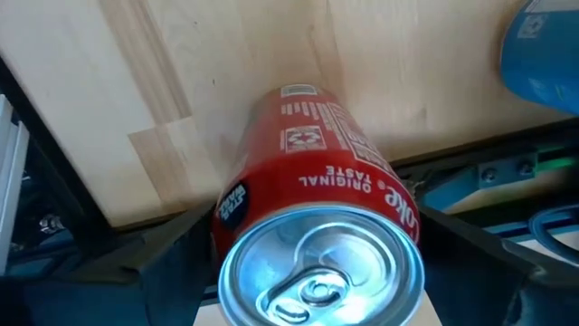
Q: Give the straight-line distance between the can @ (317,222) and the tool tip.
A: Something like 3.6 cm.
